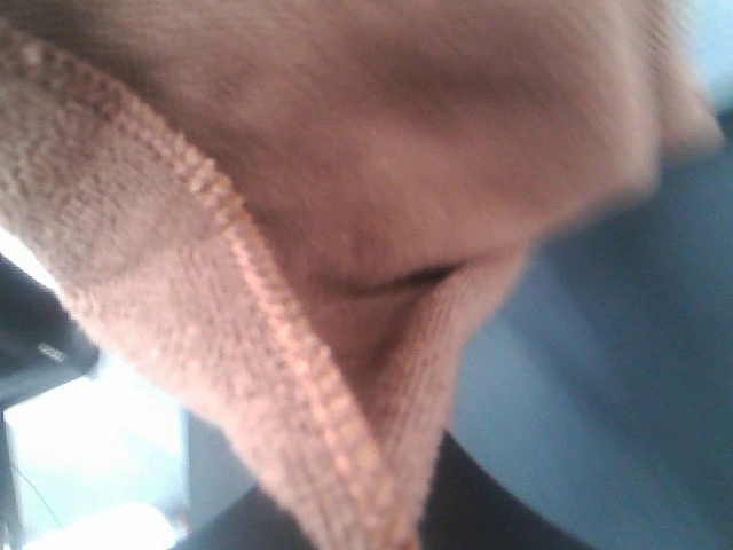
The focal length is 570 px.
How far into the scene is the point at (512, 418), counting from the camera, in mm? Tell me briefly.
The camera is separated from the point at (512, 418) by 313 millimetres.
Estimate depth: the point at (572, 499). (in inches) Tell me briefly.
The distance between the lens and the point at (572, 499) is 11.0 inches.
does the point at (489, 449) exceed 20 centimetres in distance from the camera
Yes.
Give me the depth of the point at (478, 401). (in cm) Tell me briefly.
The distance from the camera to the point at (478, 401) is 32.6 centimetres.
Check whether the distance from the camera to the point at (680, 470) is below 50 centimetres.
Yes.
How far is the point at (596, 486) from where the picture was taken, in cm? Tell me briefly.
The range from the camera to the point at (596, 486) is 28.0 centimetres.
